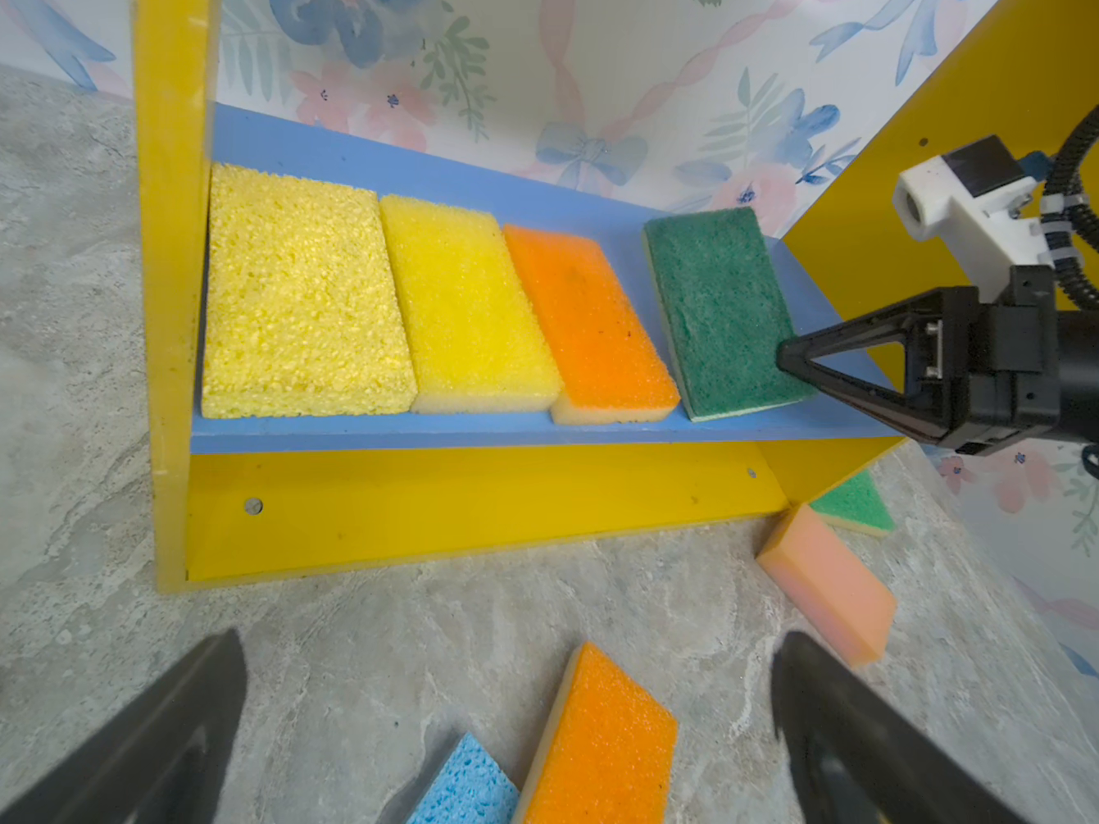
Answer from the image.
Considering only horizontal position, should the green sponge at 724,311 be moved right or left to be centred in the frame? Left.
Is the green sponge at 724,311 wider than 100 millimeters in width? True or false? False.
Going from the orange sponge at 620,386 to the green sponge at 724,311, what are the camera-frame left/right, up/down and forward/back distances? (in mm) 70 millimeters right; 37 millimeters up; 46 millimeters forward.
